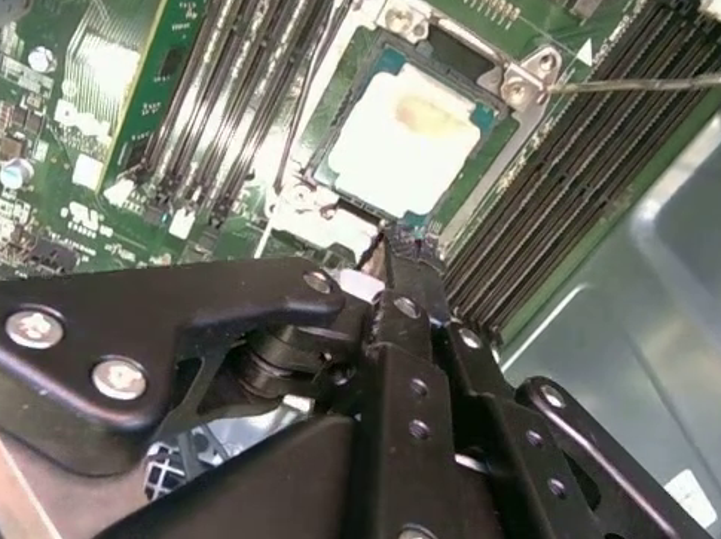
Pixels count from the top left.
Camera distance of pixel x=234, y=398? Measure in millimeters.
about 103 millimeters
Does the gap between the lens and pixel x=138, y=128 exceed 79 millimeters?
yes
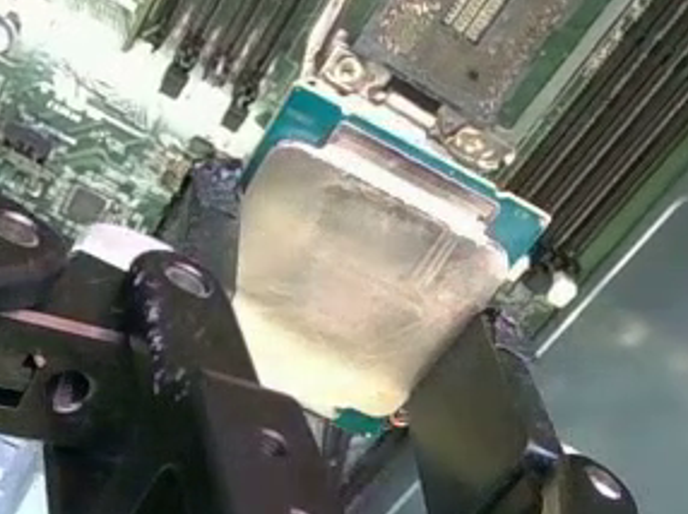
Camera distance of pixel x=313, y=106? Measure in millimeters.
about 136 millimeters
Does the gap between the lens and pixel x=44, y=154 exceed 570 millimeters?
no
